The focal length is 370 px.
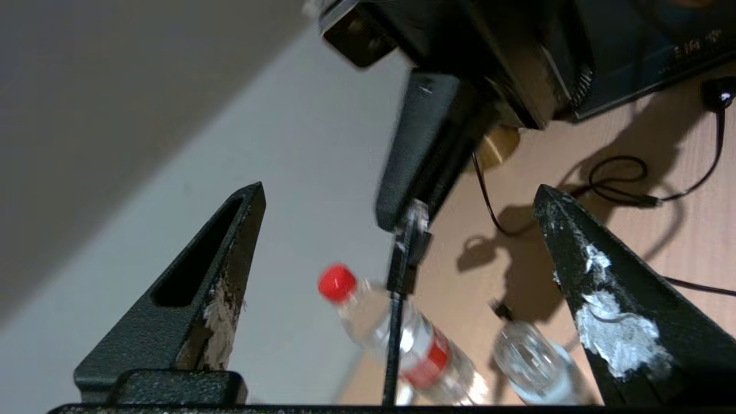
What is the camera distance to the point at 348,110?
0.582m

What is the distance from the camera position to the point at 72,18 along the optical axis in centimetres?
37.0

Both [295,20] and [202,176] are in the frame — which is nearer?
[202,176]

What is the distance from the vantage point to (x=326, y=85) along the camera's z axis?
0.559 metres

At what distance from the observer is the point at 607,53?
0.511 meters

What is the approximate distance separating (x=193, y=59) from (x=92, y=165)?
6.56 inches

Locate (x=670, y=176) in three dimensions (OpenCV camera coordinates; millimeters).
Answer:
(350, -41, 426)

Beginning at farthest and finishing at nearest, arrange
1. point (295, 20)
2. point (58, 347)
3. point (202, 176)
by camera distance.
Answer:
point (295, 20) > point (202, 176) > point (58, 347)

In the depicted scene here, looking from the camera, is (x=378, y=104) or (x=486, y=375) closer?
(x=486, y=375)

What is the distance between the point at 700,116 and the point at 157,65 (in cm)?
64.5

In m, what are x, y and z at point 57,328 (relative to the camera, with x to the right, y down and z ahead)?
(-0.284, 0.107, 0.342)

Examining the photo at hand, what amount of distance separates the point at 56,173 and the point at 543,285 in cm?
52.9

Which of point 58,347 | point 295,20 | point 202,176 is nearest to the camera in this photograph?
point 58,347

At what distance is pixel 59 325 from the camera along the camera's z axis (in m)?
0.343

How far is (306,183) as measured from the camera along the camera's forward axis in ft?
1.717

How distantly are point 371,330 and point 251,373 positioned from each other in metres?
0.206

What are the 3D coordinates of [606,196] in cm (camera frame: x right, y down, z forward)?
(30.1, -1.8, 46.4)

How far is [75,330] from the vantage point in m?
0.350

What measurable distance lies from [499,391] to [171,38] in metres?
0.537

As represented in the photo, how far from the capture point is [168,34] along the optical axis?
0.426m

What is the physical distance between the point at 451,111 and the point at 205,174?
367mm

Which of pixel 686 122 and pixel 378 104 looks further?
pixel 378 104

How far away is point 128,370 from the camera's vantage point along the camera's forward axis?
64 millimetres
